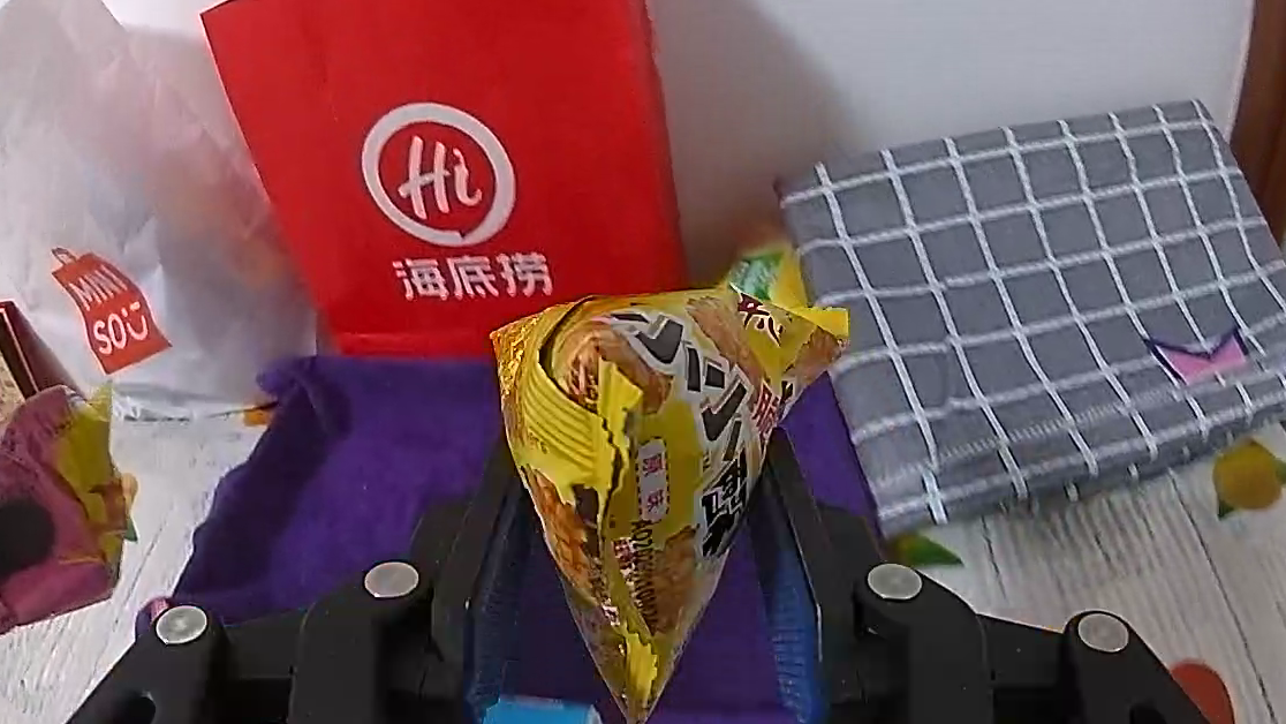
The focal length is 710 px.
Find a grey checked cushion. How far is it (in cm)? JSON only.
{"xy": [1022, 279], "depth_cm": 37.8}
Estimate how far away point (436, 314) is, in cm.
41.5
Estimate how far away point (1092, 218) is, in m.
0.39
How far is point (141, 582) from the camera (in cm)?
32.4
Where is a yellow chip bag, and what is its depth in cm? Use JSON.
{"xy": [638, 409], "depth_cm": 8.3}
